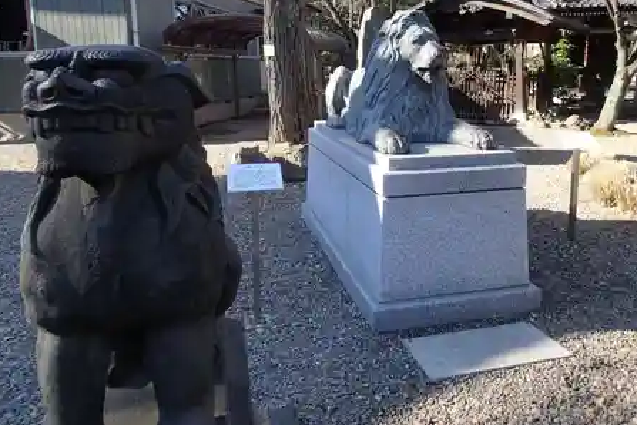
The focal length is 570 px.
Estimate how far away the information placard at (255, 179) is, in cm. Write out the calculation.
Edges: (226, 178), (282, 176)
Physical span ≈ 29.9 cm
Span in the image = √((282 - 226)² + (178 - 176)²) = 56 px
Depth = focal length · physical span / span in the image = 570 · 29.9 / 56 = 304.3 cm
